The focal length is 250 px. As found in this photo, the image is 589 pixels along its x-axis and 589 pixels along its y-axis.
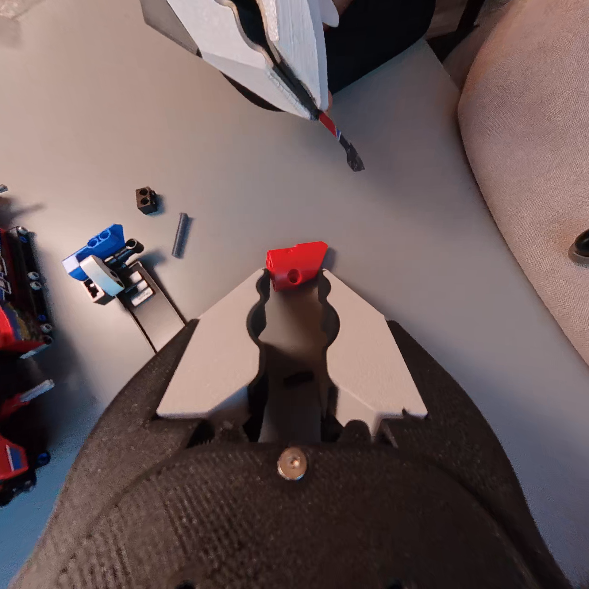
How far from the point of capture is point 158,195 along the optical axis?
183 millimetres

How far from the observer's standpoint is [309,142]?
7.43 inches

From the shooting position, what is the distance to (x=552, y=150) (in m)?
0.131

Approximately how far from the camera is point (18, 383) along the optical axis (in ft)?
0.468

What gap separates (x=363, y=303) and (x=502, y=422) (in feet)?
0.338

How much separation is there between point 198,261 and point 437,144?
191 mm

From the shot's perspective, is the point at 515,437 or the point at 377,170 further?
the point at 377,170

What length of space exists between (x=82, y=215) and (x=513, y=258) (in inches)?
11.64

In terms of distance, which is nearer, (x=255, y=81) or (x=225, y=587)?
(x=225, y=587)

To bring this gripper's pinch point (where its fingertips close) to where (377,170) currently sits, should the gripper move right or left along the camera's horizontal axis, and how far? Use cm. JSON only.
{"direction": "right", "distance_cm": 6.0}

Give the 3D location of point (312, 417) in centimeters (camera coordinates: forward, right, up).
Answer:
(13.5, 1.0, -6.7)

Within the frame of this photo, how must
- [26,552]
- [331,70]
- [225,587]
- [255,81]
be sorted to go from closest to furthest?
[225,587]
[255,81]
[26,552]
[331,70]

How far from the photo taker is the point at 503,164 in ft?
0.492

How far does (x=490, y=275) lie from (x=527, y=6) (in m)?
0.146

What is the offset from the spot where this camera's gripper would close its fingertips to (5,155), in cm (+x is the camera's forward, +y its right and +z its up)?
(5.2, -23.9, 10.1)

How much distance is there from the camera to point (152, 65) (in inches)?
8.83

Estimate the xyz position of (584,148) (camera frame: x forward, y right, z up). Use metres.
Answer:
(0.122, 0.143, 0.072)

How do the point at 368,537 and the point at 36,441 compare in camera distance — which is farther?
the point at 36,441

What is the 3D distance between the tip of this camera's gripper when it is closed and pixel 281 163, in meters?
0.090

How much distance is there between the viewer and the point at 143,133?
0.662ft

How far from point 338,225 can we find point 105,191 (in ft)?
0.583

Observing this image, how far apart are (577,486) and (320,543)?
0.526 feet

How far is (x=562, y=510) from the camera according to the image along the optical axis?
116 mm

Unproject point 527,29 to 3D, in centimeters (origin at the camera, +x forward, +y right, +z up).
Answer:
(13.3, 12.6, 14.3)

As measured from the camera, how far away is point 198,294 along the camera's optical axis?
16.0cm

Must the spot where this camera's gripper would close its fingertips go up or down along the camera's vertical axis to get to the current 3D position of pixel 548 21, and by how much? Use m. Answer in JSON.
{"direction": "up", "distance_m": 0.124}

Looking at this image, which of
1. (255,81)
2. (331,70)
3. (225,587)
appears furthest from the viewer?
(331,70)
